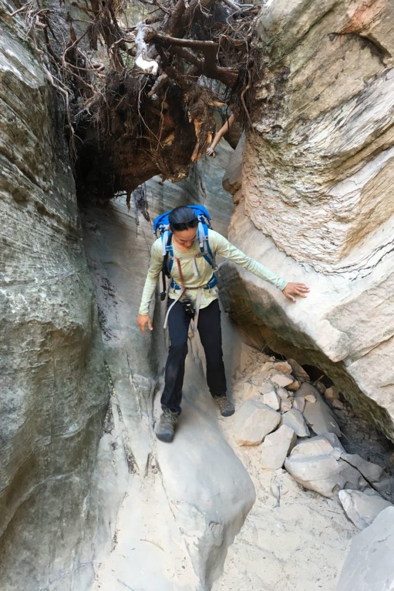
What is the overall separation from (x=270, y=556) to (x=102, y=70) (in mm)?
5276

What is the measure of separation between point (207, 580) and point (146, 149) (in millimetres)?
4484

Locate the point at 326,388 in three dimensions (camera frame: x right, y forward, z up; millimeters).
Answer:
(1678, 5023, -1204)

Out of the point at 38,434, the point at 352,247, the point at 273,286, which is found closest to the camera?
the point at 38,434

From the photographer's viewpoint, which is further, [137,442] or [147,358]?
[147,358]

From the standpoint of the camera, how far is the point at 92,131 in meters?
5.26

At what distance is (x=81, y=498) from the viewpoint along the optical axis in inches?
116

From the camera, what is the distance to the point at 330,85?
3227 millimetres

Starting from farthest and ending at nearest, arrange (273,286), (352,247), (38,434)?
(273,286), (352,247), (38,434)

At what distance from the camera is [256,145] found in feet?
13.7

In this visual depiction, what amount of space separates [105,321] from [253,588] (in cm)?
272

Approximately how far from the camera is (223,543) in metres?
3.14

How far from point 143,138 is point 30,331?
3.01 m

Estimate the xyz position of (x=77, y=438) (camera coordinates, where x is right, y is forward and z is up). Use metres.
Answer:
(-0.95, 3.08, -1.14)

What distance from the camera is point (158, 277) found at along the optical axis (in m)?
3.81

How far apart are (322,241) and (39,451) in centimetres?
282

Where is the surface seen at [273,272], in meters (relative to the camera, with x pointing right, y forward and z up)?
(0.73, 3.71, 0.22)

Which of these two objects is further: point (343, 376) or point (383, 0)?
point (343, 376)

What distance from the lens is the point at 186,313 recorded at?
391 centimetres

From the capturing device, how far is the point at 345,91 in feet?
10.4

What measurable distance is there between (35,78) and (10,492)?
342 centimetres

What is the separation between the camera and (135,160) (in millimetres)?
5168
